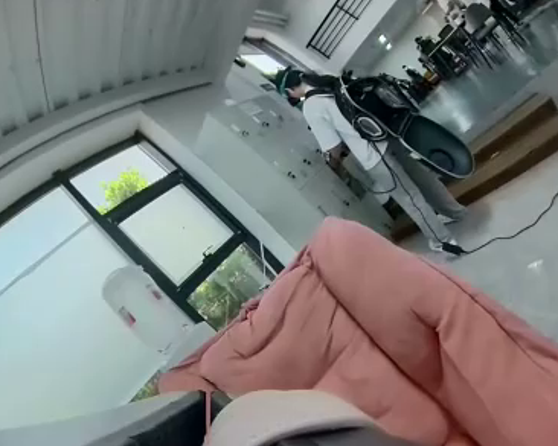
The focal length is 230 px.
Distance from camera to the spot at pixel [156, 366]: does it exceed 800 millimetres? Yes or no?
yes
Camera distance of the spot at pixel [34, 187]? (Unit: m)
I'd say 1.354 metres.
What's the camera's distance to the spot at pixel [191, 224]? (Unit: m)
Roughly 2.025 metres from the viewpoint.
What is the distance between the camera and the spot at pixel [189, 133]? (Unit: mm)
It's roughly 2154 millimetres from the lens.
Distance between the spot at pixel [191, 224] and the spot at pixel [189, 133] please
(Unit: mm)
I get 911 millimetres.
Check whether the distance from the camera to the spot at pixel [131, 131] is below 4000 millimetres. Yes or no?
yes
